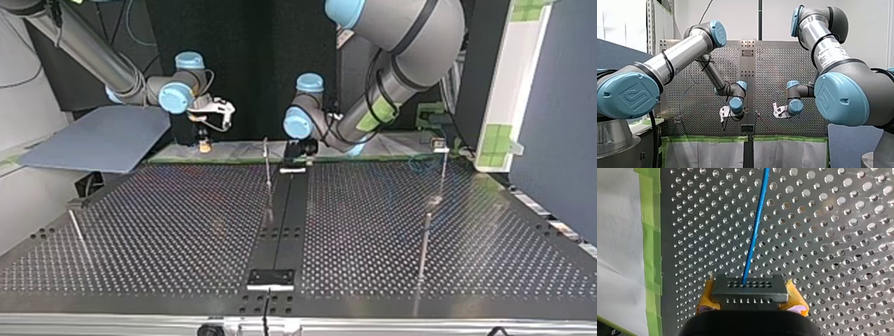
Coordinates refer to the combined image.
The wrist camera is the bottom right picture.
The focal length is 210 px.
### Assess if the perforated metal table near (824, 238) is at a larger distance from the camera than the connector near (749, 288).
yes

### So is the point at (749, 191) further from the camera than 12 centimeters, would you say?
yes

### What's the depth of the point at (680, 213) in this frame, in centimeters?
33.0 centimeters, roughly.

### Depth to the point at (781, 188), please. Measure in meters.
Close to 0.257 meters.

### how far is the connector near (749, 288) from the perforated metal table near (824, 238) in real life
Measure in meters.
I'd say 0.179 meters.

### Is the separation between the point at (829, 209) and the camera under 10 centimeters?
no

